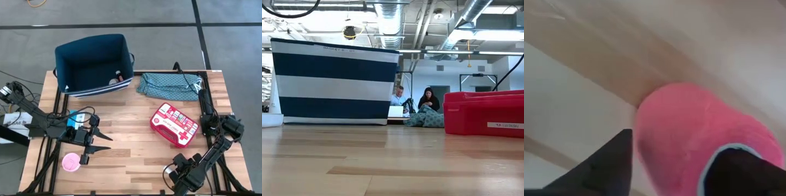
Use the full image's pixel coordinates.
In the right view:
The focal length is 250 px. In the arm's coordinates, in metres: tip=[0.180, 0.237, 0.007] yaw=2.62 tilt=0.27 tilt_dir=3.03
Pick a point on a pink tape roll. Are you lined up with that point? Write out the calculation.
Pink tape roll: at (702, 132)
Where the gripper would land: (667, 137)
Error right in the picture ≈ 0.003 m
Error up in the picture ≈ 0.013 m
Picture right, in the arm's axes = (cos(yaw), sin(yaw)) = (cos(2.62), sin(2.62)) = (-0.867, 0.498)
Picture up, in the arm's axes = (-sin(yaw), cos(yaw)) = (-0.498, -0.867)
Move = error right × picture right + error up × picture up = 0.003 × (-0.867, 0.498) + 0.013 × (-0.498, -0.867) = (-0.009, -0.010) m
Target = tip + move = (0.180, 0.237) + (-0.009, -0.010) = (0.171, 0.227) m
Length of the move = √((-0.009)² + (-0.010)²) = 0.013 m
Lined up (within 0.02 m)? 0.013 < 0.02, so yes
